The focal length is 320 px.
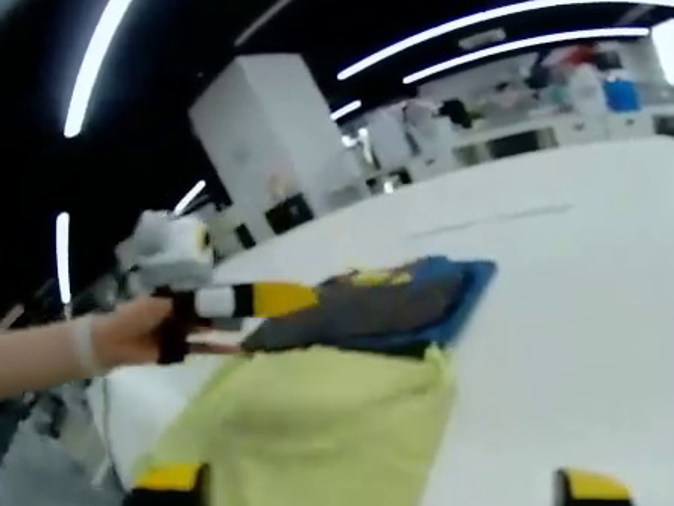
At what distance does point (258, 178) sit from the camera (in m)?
3.076

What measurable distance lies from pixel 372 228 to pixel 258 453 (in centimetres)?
60.8

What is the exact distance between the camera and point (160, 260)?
26.8 cm

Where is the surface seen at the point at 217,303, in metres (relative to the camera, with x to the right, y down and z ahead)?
(-0.100, 0.038, 0.251)

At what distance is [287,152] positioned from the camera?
2826mm

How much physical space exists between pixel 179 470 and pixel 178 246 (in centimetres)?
23.5

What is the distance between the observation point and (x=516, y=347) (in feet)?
0.665

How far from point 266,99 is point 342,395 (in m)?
3.077

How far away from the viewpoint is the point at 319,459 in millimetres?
190

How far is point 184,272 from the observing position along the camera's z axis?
28.0cm

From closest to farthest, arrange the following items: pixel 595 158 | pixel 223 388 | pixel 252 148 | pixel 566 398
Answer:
pixel 566 398 < pixel 223 388 < pixel 595 158 < pixel 252 148

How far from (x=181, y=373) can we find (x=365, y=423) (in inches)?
17.70

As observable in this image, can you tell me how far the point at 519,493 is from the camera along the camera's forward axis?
0.104 metres

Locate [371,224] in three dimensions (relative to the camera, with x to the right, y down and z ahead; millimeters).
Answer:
(87, -76, 825)

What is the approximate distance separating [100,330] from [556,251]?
47.3 cm

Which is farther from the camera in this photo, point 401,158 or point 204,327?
point 401,158

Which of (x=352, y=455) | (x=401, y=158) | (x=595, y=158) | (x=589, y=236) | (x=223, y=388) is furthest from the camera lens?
(x=401, y=158)

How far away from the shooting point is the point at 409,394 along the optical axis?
211 millimetres

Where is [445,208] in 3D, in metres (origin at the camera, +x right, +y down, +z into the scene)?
(0.224, -0.099, 0.642)

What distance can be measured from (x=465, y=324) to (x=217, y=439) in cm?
26.9

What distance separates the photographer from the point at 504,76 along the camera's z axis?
16.417 feet

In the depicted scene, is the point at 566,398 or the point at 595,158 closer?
the point at 566,398

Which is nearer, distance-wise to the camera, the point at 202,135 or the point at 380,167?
the point at 380,167
